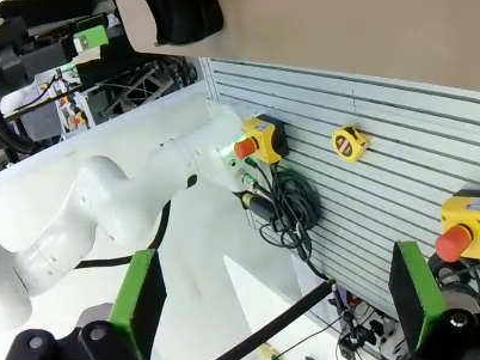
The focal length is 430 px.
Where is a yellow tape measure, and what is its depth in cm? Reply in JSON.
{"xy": [348, 141], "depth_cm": 71.4}
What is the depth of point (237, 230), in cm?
180.0
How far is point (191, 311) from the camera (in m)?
1.665
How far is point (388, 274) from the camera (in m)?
0.815
